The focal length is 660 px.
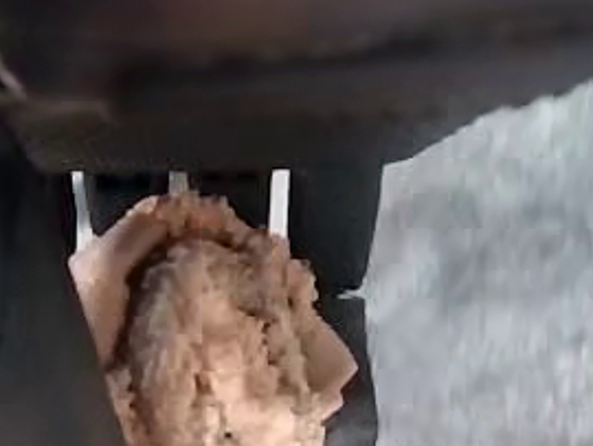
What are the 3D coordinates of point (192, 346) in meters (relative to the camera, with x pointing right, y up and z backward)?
(-0.014, -0.017, -0.091)

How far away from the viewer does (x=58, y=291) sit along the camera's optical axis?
67mm

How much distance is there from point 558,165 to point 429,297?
0.422 feet

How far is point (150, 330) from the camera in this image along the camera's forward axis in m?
0.090

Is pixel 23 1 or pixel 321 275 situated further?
pixel 321 275

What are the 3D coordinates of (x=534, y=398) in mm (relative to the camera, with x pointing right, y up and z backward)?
(175, -132, -515)

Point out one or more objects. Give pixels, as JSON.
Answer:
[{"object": "cloth", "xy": [222, 378]}]

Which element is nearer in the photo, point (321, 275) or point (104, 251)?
point (104, 251)

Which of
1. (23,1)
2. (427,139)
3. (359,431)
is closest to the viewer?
(23,1)

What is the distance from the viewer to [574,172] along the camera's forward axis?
1.733 ft

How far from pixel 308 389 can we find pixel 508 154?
48.1 cm

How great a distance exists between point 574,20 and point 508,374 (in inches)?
19.86

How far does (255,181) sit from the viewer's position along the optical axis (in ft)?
0.378

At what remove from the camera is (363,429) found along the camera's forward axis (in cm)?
13.2

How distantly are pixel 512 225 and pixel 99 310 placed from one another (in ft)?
1.608

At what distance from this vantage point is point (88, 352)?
0.237 ft

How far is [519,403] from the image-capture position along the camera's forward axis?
0.520 metres

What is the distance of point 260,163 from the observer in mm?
80
